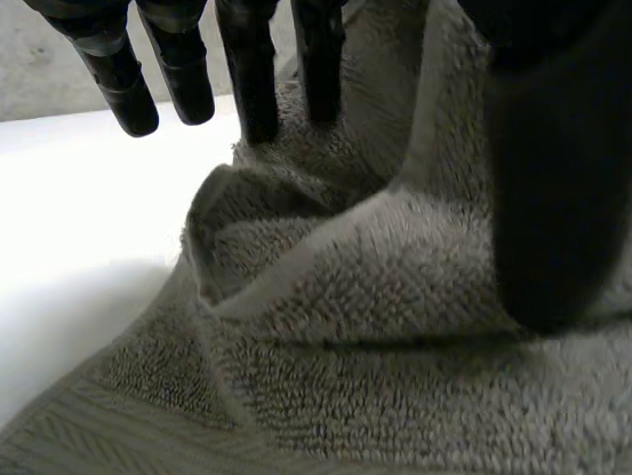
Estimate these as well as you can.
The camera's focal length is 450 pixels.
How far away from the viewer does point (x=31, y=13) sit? 0.546 metres
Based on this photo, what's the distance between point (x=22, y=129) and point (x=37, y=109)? 0.077 metres
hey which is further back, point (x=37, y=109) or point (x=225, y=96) point (x=225, y=96)
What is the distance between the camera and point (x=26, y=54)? 0.553 metres
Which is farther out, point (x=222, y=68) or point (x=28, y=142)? point (x=222, y=68)
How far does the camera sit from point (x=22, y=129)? 0.513 metres
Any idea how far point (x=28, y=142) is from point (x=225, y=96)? 0.389 metres
